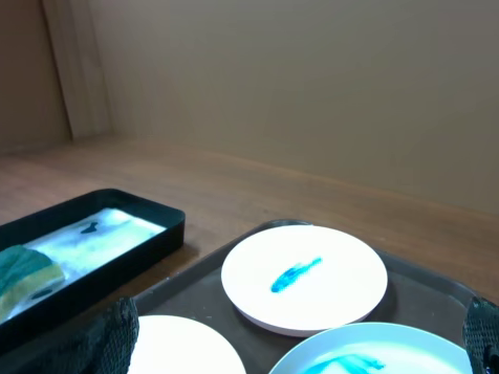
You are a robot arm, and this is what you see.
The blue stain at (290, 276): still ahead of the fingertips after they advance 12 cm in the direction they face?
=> yes
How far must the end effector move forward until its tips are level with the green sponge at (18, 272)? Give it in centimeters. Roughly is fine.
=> 21 cm
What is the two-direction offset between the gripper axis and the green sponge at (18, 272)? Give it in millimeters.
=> 298 mm to the left, 157 mm down
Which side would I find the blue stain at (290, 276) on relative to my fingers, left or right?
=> left
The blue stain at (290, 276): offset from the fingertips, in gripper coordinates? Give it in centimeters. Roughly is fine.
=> 1 cm to the left, 19 cm down, 25 cm forward
